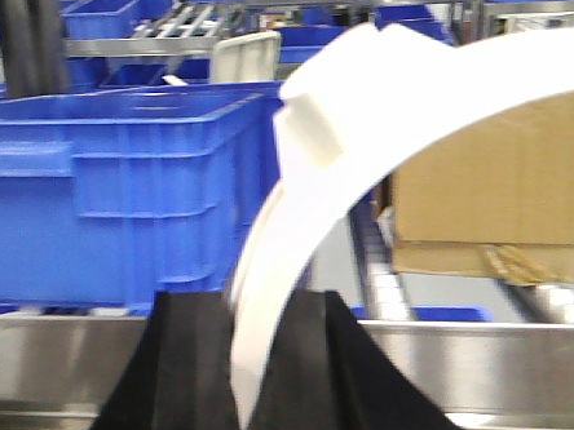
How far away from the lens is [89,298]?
21.77 inches

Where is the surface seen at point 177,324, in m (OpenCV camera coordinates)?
(-0.018, 0.018, 0.107)

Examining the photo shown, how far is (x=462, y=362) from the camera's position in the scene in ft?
1.612

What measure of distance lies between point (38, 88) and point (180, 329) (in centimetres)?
104.2

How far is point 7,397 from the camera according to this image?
517 mm

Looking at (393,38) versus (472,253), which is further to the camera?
(472,253)

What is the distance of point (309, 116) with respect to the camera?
0.368 ft

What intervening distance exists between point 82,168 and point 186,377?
44.5 centimetres

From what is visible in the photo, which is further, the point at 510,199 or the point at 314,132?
the point at 510,199

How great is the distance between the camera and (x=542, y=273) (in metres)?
0.629

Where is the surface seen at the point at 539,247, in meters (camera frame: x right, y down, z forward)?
(0.241, 0.030, 0.637)

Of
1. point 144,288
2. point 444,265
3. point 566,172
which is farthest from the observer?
point 444,265

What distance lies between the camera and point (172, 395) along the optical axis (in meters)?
0.092

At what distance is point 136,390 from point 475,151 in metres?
0.567

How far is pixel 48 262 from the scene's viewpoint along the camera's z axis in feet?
1.819

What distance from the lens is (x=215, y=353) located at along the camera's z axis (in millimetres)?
100

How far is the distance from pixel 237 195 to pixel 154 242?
0.158 meters

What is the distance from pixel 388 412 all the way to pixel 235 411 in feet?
0.069

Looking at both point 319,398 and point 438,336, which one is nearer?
point 319,398

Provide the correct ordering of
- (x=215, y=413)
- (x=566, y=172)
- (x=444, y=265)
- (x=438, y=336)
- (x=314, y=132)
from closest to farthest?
1. (x=215, y=413)
2. (x=314, y=132)
3. (x=438, y=336)
4. (x=566, y=172)
5. (x=444, y=265)

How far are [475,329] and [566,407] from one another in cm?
8.6

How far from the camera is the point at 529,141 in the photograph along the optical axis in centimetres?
60.3

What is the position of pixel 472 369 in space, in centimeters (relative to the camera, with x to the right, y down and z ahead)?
(13.5, 11.3, 49.1)
